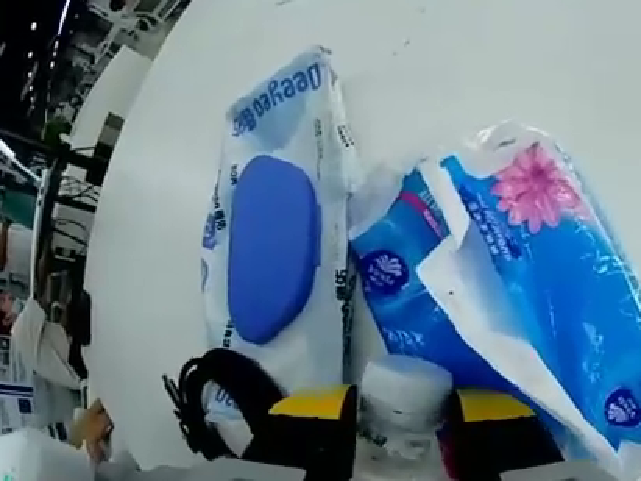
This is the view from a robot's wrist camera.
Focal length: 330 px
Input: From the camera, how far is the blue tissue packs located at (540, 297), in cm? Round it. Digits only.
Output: 9
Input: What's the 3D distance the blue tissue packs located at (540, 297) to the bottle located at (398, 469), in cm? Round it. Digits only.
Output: 10
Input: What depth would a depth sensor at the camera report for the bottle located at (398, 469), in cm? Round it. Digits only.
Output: 12
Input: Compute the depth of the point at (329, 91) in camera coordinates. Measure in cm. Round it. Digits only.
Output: 17
